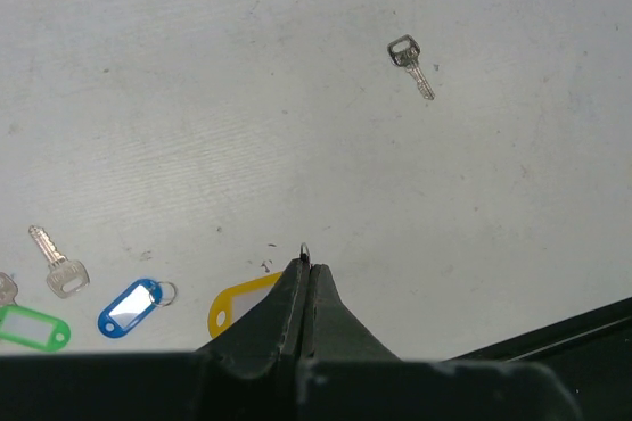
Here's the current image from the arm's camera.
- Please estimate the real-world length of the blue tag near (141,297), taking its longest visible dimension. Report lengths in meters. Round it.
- 0.05 m.
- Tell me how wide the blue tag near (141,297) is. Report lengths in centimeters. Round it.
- 2 cm.
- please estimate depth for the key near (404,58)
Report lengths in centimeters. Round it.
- 34 cm.
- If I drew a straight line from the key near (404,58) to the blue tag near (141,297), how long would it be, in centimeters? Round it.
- 26 cm.
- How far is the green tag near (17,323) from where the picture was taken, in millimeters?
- 293 mm.
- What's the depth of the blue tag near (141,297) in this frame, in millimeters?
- 307 mm.
